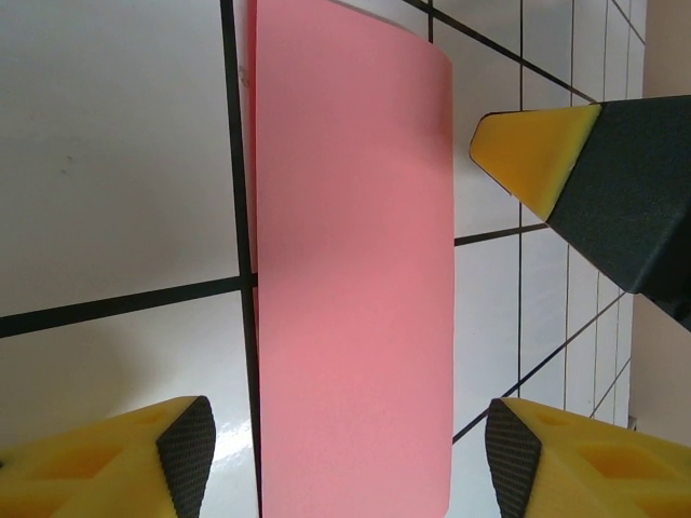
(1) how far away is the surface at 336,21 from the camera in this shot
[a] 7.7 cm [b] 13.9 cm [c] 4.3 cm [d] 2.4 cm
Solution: [b] 13.9 cm
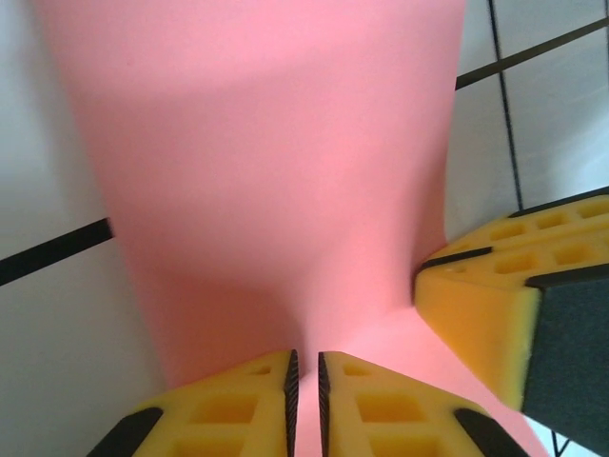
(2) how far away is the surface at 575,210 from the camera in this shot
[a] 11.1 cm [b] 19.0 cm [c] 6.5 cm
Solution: [a] 11.1 cm
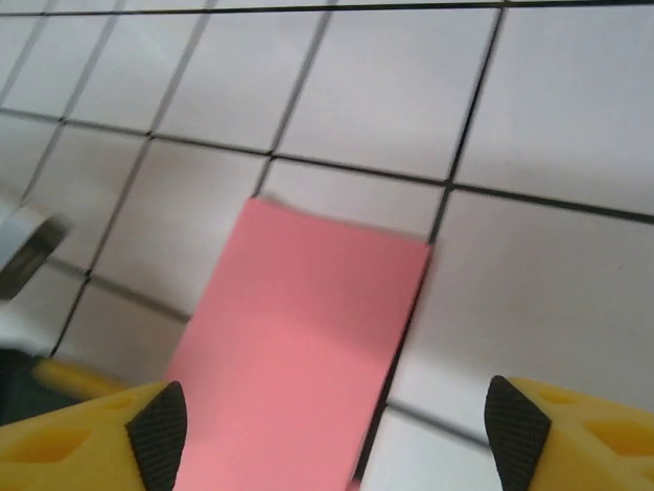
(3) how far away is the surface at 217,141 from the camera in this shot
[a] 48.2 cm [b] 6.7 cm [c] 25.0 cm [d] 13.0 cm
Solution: [c] 25.0 cm
